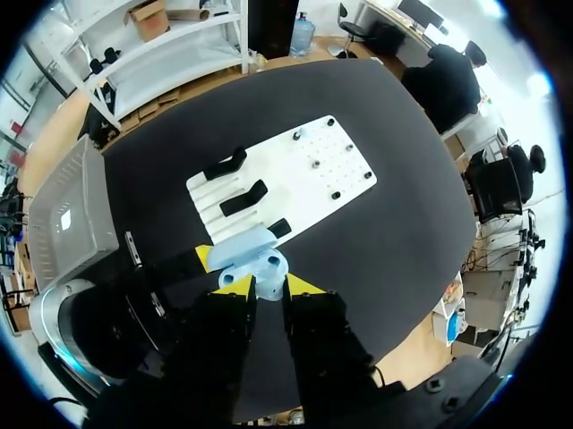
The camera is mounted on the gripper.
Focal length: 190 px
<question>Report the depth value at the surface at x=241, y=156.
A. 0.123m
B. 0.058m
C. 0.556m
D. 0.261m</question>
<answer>D</answer>
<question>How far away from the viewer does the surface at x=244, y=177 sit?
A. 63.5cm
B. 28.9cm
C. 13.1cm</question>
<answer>B</answer>
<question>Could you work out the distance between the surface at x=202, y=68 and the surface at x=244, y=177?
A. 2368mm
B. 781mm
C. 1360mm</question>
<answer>C</answer>
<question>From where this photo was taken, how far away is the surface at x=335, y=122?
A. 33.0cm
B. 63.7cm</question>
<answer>A</answer>
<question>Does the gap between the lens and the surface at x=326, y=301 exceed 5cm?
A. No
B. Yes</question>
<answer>B</answer>
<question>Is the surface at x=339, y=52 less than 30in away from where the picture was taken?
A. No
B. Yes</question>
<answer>A</answer>
